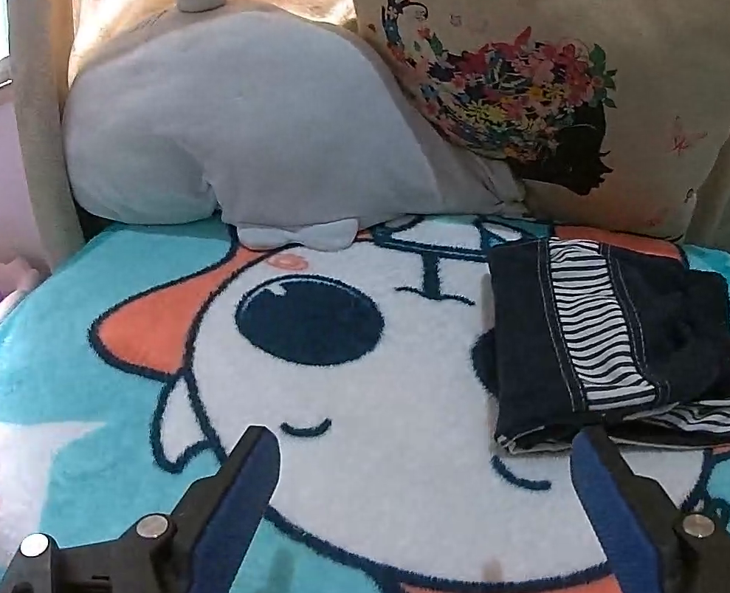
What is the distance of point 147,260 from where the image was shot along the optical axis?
1.193ft

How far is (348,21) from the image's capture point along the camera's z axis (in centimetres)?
37.2

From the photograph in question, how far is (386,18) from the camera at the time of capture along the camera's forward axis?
31.6cm

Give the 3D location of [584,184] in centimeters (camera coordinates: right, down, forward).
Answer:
(18.6, -9.8, 34.9)

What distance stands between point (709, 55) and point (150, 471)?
1.469 feet

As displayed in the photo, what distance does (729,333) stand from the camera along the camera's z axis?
0.203 m

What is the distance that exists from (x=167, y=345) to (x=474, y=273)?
22.5 cm

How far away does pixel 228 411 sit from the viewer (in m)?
0.234

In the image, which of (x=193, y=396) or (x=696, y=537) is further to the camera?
(x=193, y=396)

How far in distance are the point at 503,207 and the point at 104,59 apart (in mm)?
421

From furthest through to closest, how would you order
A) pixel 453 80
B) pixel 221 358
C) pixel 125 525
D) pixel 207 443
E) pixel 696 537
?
1. pixel 453 80
2. pixel 221 358
3. pixel 207 443
4. pixel 125 525
5. pixel 696 537

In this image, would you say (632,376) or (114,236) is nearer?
(632,376)

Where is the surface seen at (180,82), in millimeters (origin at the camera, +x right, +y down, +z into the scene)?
(-156, -173, 321)

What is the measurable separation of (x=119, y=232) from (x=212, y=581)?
0.416 metres

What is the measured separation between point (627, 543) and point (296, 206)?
33.6 centimetres

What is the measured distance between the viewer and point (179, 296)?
32.0 centimetres

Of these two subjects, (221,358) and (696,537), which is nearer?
(696,537)

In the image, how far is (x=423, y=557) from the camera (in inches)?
6.62

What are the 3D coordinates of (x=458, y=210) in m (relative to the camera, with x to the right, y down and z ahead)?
(0.083, -0.078, 0.394)

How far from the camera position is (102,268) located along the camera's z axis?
35.4 centimetres

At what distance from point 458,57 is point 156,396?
0.310m

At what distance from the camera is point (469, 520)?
0.180 meters

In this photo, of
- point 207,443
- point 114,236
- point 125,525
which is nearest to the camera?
point 125,525
